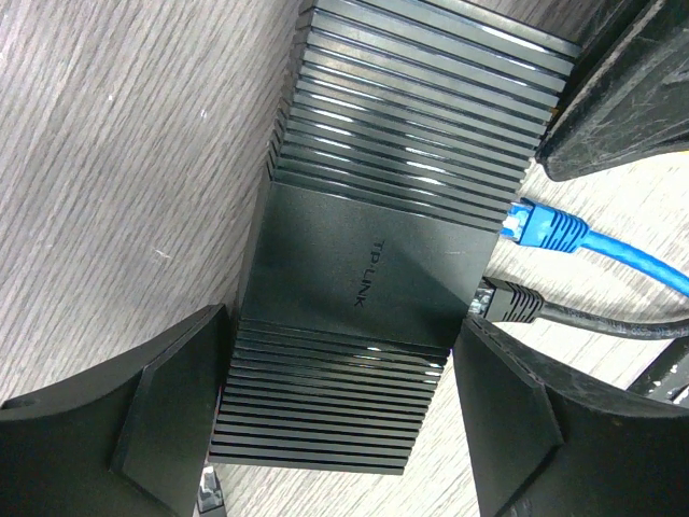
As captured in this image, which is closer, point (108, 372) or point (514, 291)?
point (108, 372)

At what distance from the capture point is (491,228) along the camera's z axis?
0.12 meters

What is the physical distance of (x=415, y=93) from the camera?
0.354ft

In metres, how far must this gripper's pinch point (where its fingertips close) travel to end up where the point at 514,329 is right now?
0.07

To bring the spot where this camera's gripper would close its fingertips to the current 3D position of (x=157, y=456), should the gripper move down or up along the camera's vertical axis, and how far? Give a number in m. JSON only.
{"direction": "down", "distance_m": 0.022}

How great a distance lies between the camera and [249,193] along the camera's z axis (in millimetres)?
138

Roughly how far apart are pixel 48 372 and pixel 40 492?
0.10 metres

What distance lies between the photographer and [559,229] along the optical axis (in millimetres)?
144

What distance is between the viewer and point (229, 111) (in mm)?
128

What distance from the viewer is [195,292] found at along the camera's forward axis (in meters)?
0.15

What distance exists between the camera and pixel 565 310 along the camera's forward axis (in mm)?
175

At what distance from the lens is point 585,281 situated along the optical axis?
0.17 metres

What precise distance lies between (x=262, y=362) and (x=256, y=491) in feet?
0.28

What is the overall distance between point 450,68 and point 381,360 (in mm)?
80

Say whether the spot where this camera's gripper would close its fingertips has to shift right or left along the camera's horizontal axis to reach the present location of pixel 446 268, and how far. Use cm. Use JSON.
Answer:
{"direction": "right", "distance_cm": 3.1}

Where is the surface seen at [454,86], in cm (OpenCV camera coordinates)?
(2.6, -4.0, 10.9)

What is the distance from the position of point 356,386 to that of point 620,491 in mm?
84

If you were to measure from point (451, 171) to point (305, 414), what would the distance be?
0.08m

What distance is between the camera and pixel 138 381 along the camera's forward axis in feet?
0.29

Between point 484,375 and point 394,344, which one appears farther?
point 394,344

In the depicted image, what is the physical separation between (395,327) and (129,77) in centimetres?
9.8

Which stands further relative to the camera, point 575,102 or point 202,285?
point 202,285

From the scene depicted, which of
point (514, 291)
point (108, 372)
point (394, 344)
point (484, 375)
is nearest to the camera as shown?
point (108, 372)

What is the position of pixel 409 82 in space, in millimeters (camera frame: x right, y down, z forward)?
(15, -40, 107)

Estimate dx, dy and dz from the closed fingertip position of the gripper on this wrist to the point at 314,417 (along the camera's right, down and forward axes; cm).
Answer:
(-0.6, 2.9, -1.1)

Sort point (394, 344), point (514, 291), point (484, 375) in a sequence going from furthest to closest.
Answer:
point (514, 291), point (394, 344), point (484, 375)

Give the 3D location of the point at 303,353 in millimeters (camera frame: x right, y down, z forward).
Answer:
(-12, 27, 130)
